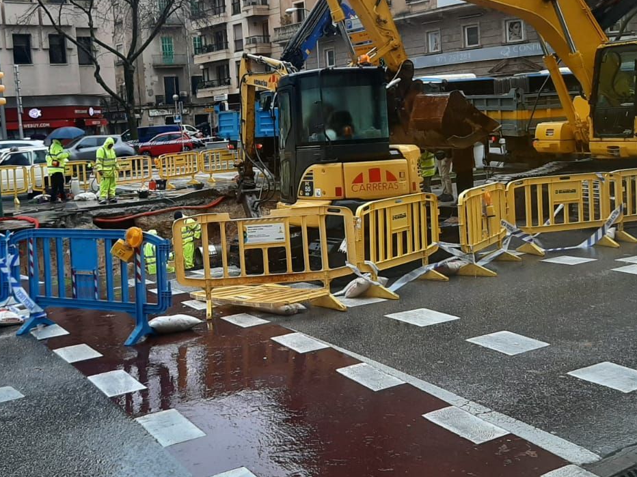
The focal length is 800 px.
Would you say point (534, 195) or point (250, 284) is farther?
point (534, 195)

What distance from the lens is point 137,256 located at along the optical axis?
7322 millimetres

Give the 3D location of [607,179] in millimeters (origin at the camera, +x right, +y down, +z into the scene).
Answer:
(4069, -853, 11820)

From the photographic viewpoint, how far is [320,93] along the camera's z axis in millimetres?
11590

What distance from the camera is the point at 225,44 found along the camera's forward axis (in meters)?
57.1

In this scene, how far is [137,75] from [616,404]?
63.3 meters

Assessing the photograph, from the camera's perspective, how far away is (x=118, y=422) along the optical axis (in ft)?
18.1

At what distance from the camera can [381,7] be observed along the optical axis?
551 inches

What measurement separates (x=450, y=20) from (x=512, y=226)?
27.9 meters

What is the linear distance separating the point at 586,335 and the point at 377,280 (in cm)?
245

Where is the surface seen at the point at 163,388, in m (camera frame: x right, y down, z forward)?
(-1.21, 1.17, 6.20)

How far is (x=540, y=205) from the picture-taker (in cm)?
1157

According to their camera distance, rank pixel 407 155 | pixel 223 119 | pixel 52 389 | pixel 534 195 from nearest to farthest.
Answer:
pixel 52 389, pixel 407 155, pixel 534 195, pixel 223 119

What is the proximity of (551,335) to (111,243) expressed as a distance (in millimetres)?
4206

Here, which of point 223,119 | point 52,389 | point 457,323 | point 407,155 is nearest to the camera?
point 52,389

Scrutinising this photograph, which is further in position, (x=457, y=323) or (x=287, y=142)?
(x=287, y=142)

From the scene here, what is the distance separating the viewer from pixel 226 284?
8.60 m

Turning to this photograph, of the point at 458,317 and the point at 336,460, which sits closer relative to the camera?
the point at 336,460

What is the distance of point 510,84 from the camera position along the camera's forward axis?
1037 inches

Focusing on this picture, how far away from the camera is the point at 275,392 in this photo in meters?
6.11

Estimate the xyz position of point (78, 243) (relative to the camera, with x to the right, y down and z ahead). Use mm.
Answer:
(-2342, 51, 7607)

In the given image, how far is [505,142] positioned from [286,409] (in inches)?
712

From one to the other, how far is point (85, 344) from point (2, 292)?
132 centimetres
